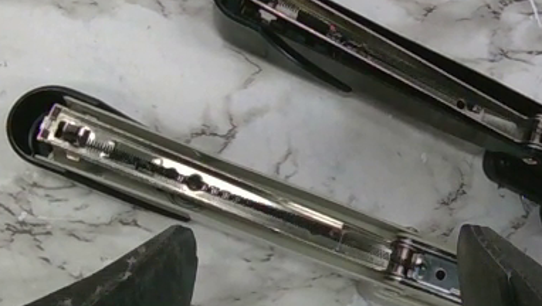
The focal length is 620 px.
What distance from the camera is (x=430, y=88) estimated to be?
243mm

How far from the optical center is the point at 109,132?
21.2cm

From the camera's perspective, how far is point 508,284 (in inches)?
3.93

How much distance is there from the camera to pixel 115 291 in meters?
0.103

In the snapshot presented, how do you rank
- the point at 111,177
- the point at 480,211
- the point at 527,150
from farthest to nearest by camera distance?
the point at 480,211, the point at 527,150, the point at 111,177

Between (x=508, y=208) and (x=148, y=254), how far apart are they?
193mm

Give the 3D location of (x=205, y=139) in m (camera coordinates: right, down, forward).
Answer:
(-0.025, -0.005, 0.245)

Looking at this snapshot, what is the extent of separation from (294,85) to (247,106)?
2.2 centimetres

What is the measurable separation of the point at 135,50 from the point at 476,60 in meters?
0.148

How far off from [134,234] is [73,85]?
59mm

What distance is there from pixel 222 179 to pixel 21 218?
7.2 centimetres

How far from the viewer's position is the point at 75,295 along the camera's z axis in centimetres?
10.2

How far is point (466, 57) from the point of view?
0.272 meters

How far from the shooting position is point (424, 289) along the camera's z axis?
22.6 cm

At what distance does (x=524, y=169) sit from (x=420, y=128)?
49 mm

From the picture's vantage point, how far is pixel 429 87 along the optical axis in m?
0.242

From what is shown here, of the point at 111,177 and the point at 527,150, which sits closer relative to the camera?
the point at 111,177

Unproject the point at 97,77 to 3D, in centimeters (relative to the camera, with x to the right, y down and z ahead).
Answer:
(-6.4, -2.8, 24.1)

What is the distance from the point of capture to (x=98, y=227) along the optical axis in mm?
233

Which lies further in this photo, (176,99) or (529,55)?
(529,55)

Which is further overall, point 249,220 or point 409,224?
point 409,224

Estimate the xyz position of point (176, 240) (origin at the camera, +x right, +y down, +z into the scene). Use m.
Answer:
(-0.020, 0.019, 0.135)

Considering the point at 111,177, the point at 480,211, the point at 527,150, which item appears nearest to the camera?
the point at 111,177
